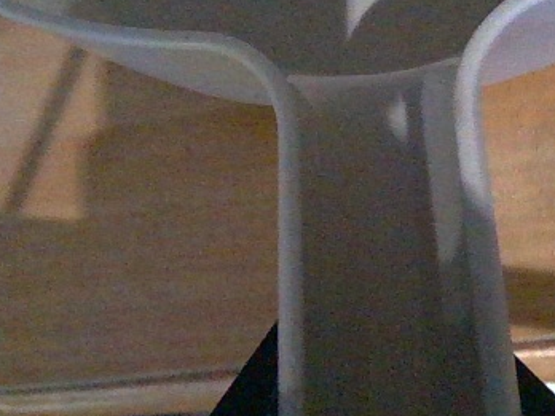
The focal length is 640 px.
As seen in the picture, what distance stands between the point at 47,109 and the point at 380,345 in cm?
15.4

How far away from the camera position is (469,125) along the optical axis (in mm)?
81

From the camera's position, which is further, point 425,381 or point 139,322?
point 139,322

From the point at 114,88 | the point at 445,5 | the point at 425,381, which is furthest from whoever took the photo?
the point at 114,88

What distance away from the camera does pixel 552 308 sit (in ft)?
0.498

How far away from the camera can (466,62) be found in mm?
83

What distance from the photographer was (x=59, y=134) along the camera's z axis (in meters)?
0.202

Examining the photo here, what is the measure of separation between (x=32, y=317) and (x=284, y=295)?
0.132 meters

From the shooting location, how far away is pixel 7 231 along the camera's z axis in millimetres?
200

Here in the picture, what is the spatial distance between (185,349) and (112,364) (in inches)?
0.88

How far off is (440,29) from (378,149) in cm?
7.4

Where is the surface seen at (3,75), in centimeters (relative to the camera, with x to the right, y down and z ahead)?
(-8.8, -4.3, 21.2)

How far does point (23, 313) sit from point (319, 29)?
11.9 cm

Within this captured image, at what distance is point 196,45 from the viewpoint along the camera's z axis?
96mm

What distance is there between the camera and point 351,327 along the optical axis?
0.289ft

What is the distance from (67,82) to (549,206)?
0.486ft

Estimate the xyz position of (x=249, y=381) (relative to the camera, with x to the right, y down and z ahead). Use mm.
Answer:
(-4, 23, 84)

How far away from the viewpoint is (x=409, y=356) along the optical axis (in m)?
0.086

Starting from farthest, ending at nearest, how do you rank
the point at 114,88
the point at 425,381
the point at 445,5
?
the point at 114,88, the point at 445,5, the point at 425,381

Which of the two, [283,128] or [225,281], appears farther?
[225,281]

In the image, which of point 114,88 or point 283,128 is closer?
point 283,128

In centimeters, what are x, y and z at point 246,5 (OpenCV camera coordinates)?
(-0.8, -5.4, 17.1)

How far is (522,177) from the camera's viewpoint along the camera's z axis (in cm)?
16.0
